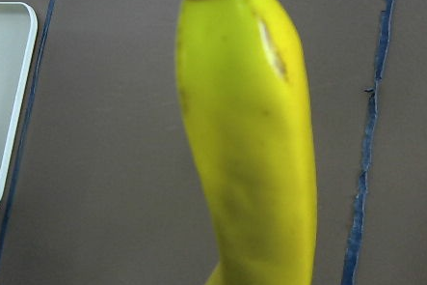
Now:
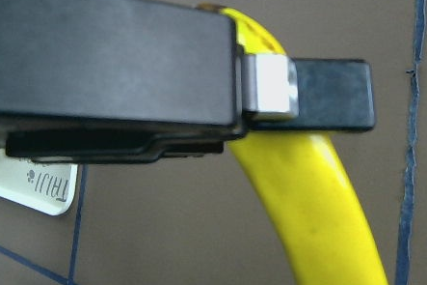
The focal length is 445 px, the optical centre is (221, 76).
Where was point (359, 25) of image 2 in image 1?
[319, 36]
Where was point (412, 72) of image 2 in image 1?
[371, 92]
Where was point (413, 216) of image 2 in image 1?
[361, 247]
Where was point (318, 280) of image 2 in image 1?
moved
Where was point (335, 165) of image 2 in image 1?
moved
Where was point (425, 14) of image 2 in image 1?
[390, 30]
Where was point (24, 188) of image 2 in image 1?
out of view
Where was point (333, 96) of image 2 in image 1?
moved
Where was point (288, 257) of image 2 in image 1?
moved
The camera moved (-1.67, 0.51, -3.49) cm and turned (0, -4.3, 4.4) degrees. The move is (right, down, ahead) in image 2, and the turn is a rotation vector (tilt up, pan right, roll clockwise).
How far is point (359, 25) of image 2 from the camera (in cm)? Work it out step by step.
In image 1: (319, 36)
Lens distortion: small
Without the rotation = (319, 36) rotated by (0, 4.3, -4.4) degrees = (351, 26)
Parallax in x = 351 − 359 = -8 px, too small to triangulate
Depth ≈ 39.3 cm
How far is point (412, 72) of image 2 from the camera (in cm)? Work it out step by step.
In image 1: (371, 92)
Lens distortion: small
Without the rotation = (371, 92) rotated by (0, 4.3, -4.4) degrees = (410, 79)
Parallax in y = 79 − 72 = 7 px, too small to triangulate
Depth ≈ 36.2 cm
